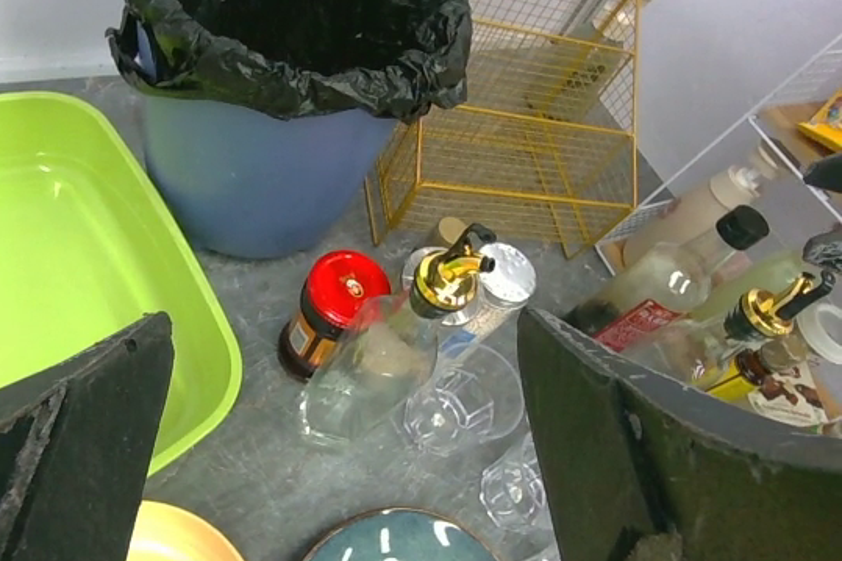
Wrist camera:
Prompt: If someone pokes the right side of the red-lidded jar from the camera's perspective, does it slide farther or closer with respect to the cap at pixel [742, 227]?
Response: Farther

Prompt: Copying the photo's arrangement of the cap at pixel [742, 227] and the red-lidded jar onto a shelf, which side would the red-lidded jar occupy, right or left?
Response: Left

